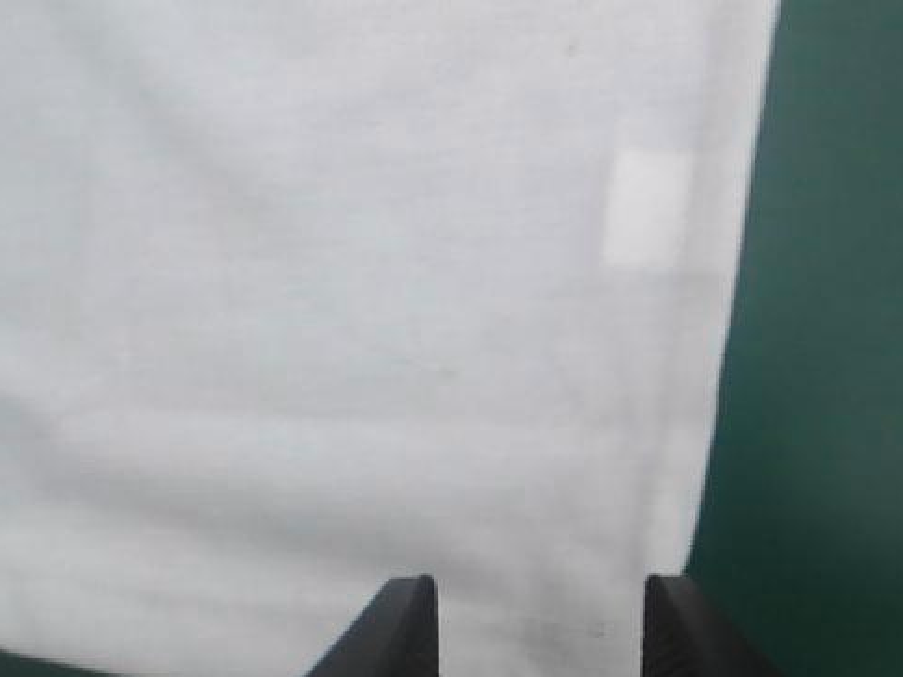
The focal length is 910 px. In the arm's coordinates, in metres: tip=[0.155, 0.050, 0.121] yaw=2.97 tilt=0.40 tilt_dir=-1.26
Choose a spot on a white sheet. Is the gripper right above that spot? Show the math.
White sheet: at (329, 297)
Going straight down, the gripper lands at: (572, 584)
Error right in the picture ~ -0.045 m
Error up in the picture ~ 0.050 m
Picture right, in the arm's axes = (cos(yaw), sin(yaw)) = (cos(2.97), sin(2.97)) = (-0.985, 0.171)
Picture up, in the arm's axes = (-sin(yaw), cos(yaw)) = (-0.171, -0.985)
Move = error right * picture right + error up * picture up = -0.045 * (-0.985, 0.171) + 0.050 * (-0.171, -0.985) = (0.036, -0.057) m
Goal = tip + move = (0.155, 0.050) + (0.036, -0.057) = (0.191, -0.007) m
Length of the move = sqrt(0.036**2 + (-0.057)**2) = 0.067 m
Lined up (within 0.02 m)? 0.067 >= 0.02, so no
